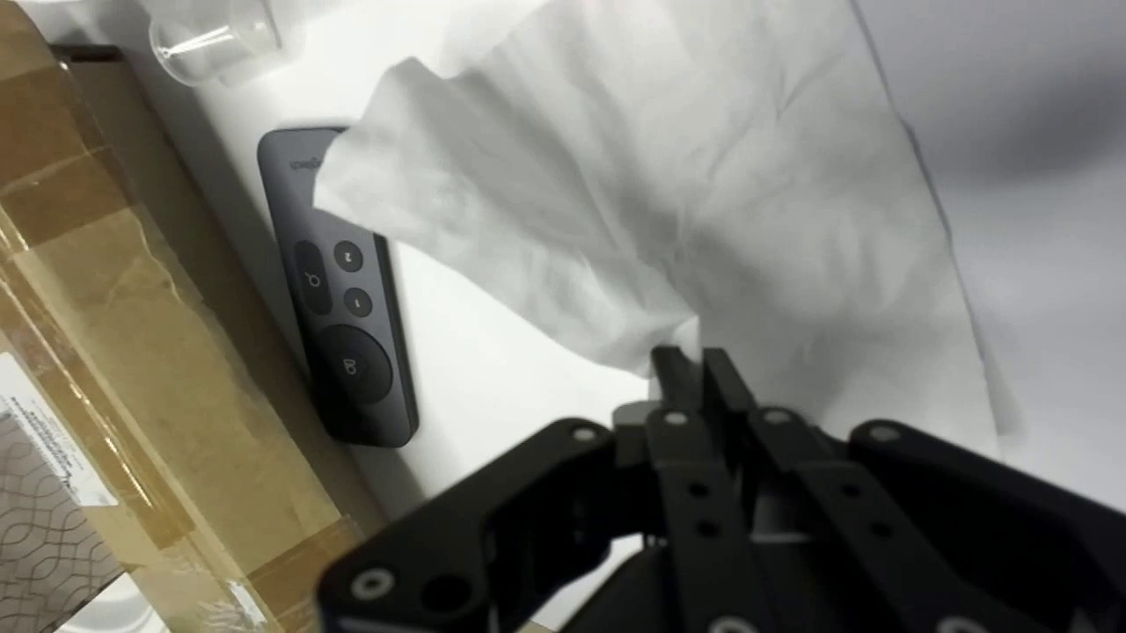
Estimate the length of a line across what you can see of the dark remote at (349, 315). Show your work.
True size ≈ 13.9 cm
Edge pixels: (303, 127), (382, 446)
Size in the image = sqrt((382 - 303)^2 + (446 - 127)^2) = 329 px
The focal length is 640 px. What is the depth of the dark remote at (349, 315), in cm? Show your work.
Distance = focal length * true size / size in the image = 640 * 13.9 / 329 = 27.0 cm
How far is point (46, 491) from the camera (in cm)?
34.6
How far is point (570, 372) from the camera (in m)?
0.259
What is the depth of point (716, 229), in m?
0.201
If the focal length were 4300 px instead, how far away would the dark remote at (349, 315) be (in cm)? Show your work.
Distance = focal length * true size / size in the image = 4300 * 13.9 / 329 = 181.7 cm
